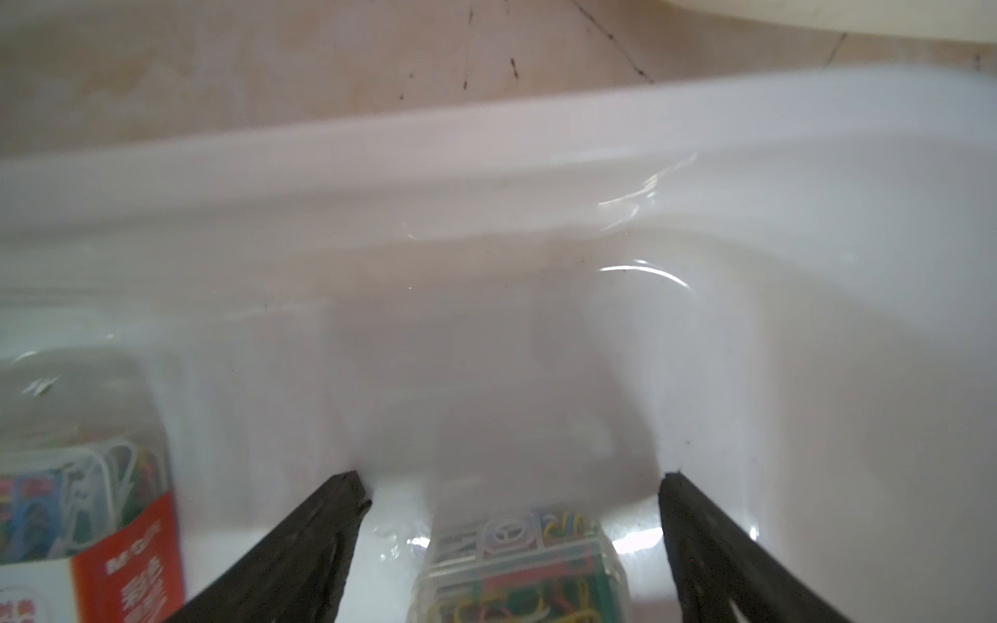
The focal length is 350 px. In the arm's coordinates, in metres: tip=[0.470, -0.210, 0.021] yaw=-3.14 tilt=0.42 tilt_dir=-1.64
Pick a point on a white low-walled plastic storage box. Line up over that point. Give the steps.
White low-walled plastic storage box: at (521, 303)
Spot straight below the gripper: (501, 491)
Error right in the image: about 0.006 m
Error up in the image: about 0.050 m
Image right, in the arm's axes = (cos(yaw), sin(yaw)) = (cos(-3.14), sin(-3.14)) = (-1.000, -0.002)
Image up, in the arm's axes = (-sin(yaw), cos(yaw)) = (0.002, -1.000)
Move = error right * image right + error up * image up = 0.006 * (-1.000, -0.002) + 0.050 * (0.002, -1.000) = (-0.006, -0.050) m
Target = tip + move = (0.470, -0.210) + (-0.006, -0.050) = (0.464, -0.260) m
Length of the move = sqrt((-0.006)^2 + (-0.050)^2) = 0.050 m
Lined up to begin with (within 0.02 m)? 0.050 >= 0.02, so no
